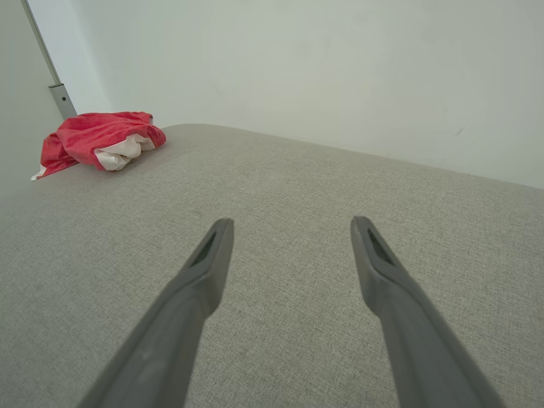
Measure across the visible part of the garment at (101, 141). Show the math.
Real size ≈ 20.9 cm
Edge pixels: (42, 149), (164, 134)
Size in the image = √((164 - 42)² + (149 - 134)²) = 123 px
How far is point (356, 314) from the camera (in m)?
0.208
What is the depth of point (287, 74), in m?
0.650
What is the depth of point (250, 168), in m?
0.400
